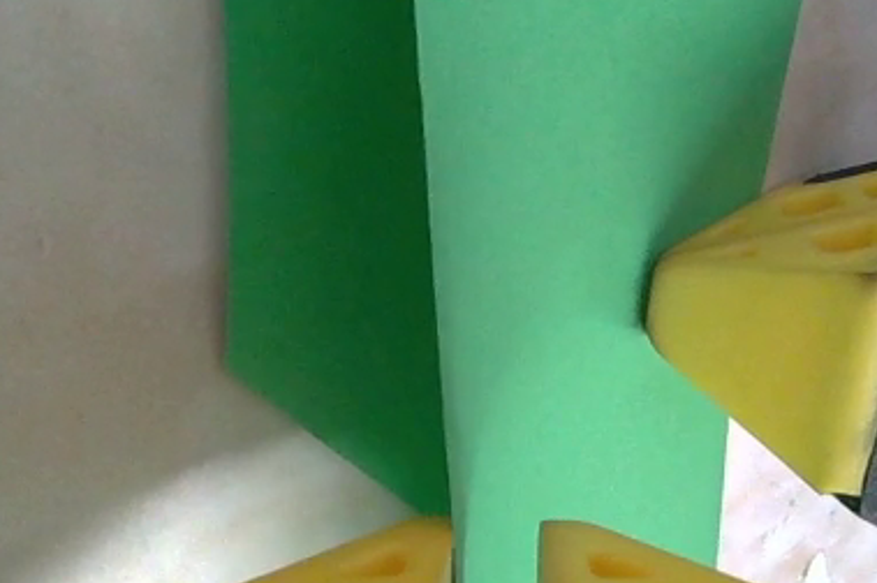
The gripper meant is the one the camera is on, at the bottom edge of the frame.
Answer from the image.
Operator: Would the gripper still be short of the green paper near (329, 223) after advancing 5 cm in the direction it points? Yes or no?
Robot: no
Operator: is the green paper near (329, 223) left of the jaws
Yes or no?
Robot: yes
Operator: Hand frame: the green paper near (329, 223)'s up/down offset from the tool axis?
Robot: 2.8 cm up
